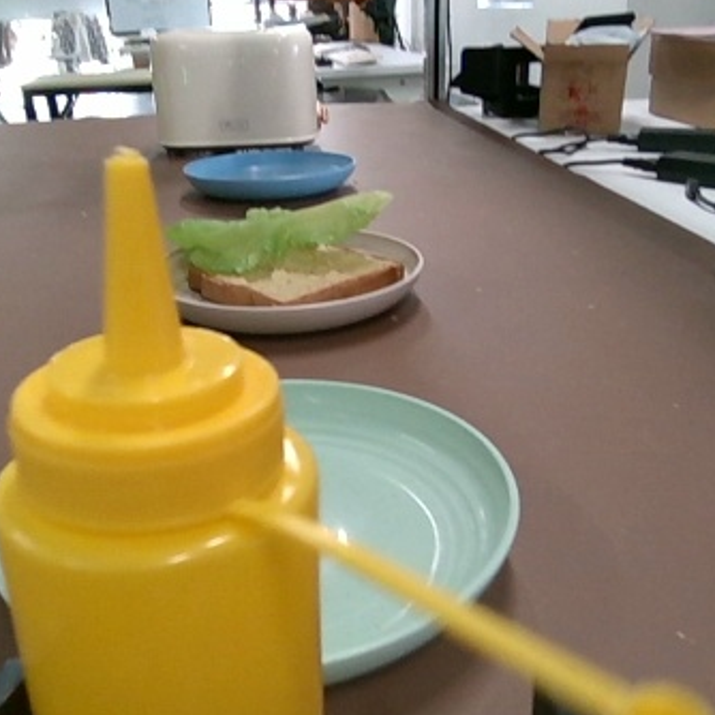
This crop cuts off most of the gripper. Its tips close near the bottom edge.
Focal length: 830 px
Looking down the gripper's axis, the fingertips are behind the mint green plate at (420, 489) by 19 centimeters.
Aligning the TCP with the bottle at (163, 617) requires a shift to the left.
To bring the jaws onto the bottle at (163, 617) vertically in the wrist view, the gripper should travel 4 centimeters up.
